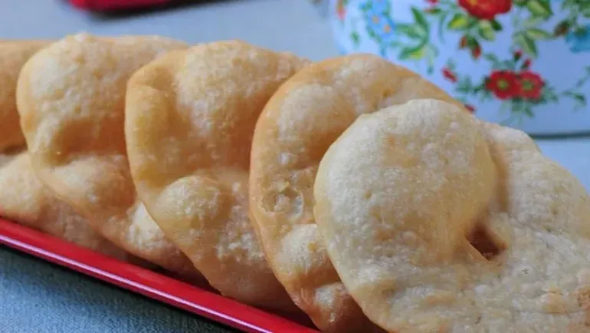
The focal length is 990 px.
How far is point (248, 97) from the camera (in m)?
0.436
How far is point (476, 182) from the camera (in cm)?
38.9
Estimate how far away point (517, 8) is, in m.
0.521
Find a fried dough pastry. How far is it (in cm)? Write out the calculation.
Pixel: (298, 165)
Opposite edges: (296, 303), (339, 57)
Size in the image = √((339 - 296)² + (303 - 57)²) = 250 px
Physical size ≈ 10.0 cm
Depth = focal length · physical size / size in the image = 990 · 10.0 / 250 = 39.6 cm
